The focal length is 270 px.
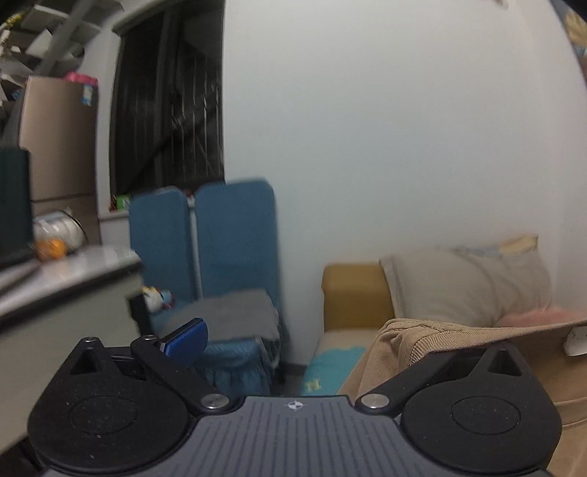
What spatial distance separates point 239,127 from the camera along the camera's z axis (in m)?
1.005

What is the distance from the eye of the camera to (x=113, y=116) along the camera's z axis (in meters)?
1.242

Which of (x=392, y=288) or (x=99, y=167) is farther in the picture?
(x=99, y=167)

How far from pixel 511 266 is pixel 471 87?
695mm

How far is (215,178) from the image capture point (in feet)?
3.600

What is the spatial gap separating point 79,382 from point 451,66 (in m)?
1.244

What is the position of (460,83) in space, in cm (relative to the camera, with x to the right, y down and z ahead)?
(63.8, -67.6, 75.3)

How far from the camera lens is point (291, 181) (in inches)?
39.55

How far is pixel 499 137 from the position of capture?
2.497 ft

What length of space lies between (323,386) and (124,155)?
1540 mm

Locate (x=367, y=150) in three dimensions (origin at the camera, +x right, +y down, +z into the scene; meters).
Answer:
(0.258, -0.387, 0.910)

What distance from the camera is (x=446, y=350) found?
84 millimetres

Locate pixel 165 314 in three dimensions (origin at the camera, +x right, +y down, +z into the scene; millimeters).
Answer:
(-486, 212, 921)

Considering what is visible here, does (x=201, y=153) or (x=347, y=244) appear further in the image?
(x=201, y=153)

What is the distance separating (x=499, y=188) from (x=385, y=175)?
0.468m

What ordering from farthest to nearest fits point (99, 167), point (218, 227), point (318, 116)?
point (99, 167) → point (218, 227) → point (318, 116)

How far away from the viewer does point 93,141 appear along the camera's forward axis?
122.0cm

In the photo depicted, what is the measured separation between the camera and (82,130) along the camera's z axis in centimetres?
110.9

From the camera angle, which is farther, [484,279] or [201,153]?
[201,153]

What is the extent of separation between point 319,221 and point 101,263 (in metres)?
0.760

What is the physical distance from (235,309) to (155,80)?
1.320 m

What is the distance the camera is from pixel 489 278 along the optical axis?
71.0 centimetres

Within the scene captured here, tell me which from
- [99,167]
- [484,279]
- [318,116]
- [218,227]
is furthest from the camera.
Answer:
[99,167]
